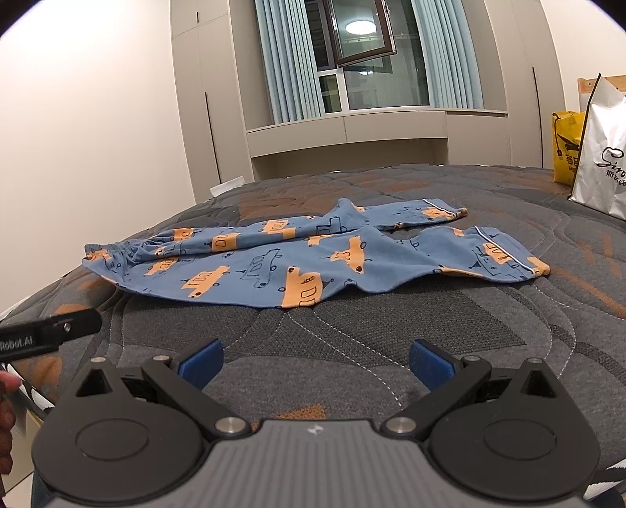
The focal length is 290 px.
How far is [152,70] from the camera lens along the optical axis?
151.3 cm

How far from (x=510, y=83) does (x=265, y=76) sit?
6.487 feet

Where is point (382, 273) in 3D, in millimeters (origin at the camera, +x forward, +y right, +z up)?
(272, 63, -3)

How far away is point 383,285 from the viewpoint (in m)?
0.257

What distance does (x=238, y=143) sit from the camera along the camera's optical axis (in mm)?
1923

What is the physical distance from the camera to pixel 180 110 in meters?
1.878

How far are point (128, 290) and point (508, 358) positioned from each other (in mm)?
382

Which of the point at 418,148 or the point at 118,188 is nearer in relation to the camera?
the point at 118,188

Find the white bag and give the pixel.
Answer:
[602, 152]

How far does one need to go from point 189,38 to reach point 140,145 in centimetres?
102.2

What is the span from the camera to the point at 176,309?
11.13 inches

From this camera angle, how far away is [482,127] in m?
1.516

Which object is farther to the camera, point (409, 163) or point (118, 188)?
point (409, 163)

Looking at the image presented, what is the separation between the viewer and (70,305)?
0.328 m

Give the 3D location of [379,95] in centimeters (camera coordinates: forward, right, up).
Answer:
(226.6, 57.6, 159.0)

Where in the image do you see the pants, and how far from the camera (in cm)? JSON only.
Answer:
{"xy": [297, 265], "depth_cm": 33.7}

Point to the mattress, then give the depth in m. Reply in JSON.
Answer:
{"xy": [391, 336], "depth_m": 0.205}

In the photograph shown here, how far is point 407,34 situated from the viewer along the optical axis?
2.009m

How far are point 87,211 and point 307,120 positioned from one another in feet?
4.939

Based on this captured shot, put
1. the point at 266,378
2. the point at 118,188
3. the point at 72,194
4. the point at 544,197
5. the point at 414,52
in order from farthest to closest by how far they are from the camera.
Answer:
the point at 414,52
the point at 118,188
the point at 72,194
the point at 544,197
the point at 266,378
